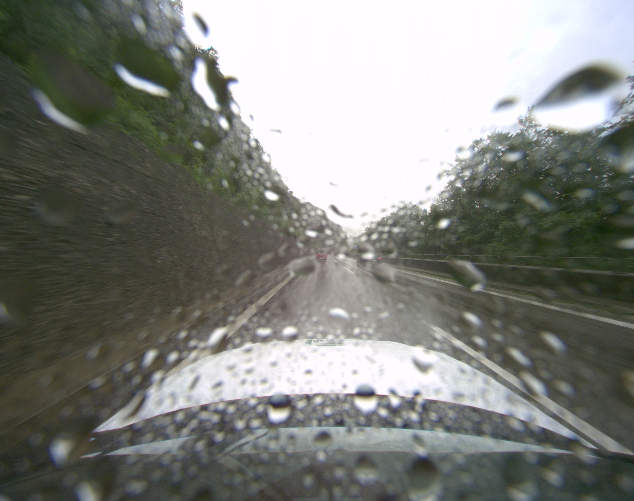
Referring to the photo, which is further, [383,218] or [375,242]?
[383,218]

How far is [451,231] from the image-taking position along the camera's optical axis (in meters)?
38.1

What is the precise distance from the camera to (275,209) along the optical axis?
5941cm

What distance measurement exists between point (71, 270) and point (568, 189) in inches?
1348

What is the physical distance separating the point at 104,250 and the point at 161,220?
1964mm

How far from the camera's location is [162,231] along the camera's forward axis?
18.6 ft

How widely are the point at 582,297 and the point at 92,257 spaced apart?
452 inches

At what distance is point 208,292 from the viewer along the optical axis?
22.5 feet

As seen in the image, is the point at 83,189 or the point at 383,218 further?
the point at 383,218

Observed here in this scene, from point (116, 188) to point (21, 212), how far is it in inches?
72.2

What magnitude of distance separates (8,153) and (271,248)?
582 inches

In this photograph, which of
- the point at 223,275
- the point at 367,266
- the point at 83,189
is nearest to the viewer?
the point at 83,189

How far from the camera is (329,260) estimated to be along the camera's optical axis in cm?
3517

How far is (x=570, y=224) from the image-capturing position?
44.4 ft

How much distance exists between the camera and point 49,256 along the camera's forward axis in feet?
10.5

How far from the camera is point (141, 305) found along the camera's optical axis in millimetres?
4383

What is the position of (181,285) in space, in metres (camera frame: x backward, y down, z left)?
(-5.74, 0.87, 3.39)

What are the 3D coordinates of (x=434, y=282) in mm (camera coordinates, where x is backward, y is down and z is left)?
(-10995, 1539, -5216)

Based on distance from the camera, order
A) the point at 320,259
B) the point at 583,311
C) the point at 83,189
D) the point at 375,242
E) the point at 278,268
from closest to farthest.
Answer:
1. the point at 83,189
2. the point at 583,311
3. the point at 278,268
4. the point at 320,259
5. the point at 375,242

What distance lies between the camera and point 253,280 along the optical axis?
36.5 ft

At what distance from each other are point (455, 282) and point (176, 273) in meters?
11.1

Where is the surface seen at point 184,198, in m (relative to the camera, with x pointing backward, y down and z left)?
(-7.18, -1.52, 4.16)

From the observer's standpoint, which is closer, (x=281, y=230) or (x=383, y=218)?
(x=281, y=230)
